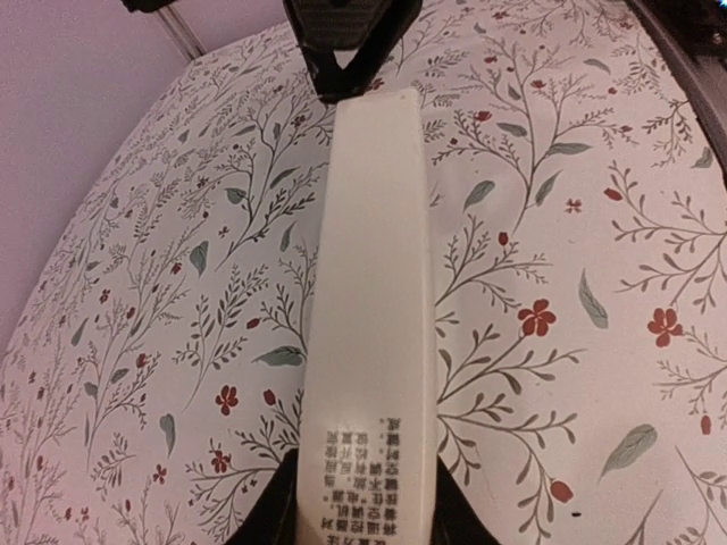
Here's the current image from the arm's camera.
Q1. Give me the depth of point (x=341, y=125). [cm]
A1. 11.7 centimetres

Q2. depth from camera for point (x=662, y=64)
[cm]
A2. 21.5 centimetres

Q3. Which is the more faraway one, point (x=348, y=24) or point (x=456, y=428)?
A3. point (x=456, y=428)

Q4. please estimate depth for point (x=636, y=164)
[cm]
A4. 18.3 centimetres

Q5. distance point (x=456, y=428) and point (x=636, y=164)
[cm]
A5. 18.0 centimetres

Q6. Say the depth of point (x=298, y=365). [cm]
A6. 19.7 centimetres

